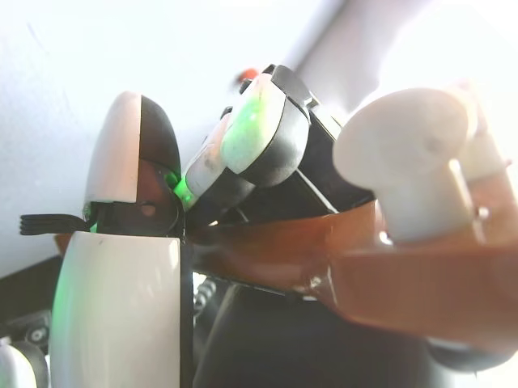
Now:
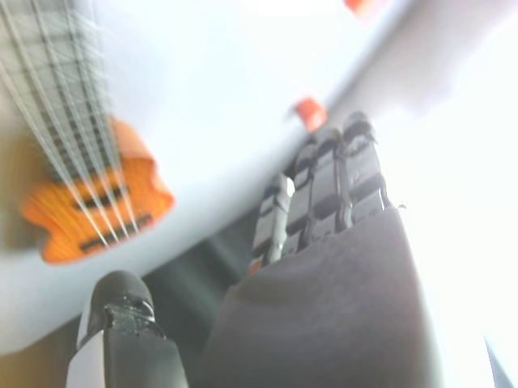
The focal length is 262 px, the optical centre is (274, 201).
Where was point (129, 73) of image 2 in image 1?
out of view
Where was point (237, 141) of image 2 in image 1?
[184, 99]
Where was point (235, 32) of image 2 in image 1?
out of view
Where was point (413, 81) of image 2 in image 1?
[351, 71]
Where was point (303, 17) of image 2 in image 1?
out of view
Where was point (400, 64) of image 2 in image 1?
[341, 54]
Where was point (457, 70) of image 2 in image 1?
[386, 63]
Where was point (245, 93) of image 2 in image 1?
[188, 42]
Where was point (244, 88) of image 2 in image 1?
[186, 35]
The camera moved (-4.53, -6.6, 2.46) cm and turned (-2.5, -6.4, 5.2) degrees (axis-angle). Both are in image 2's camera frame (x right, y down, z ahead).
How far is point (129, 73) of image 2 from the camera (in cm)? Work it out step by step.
Match in image 1: out of view, so can't triangulate
Estimated depth: about 14.2 cm
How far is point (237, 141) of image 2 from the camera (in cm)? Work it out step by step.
Match in image 1: (184, 99)
Lens distortion: small
Without the rotation = (184, 99) rotated by (2.5, 6.4, -5.2) degrees = (205, 96)
Shift in y = 96 - 141 = -45 px
Pixels from centre = 96 - 201 = -105 px
Depth = (focal length * move down - pixels from centre * move ahead) / shift = (262 * (-6.6) - (-105) * 2.46) / (-45) = (-1729.2 - (-258.3)) / (-45) = -1470.9 / (-45) = 32.7 cm
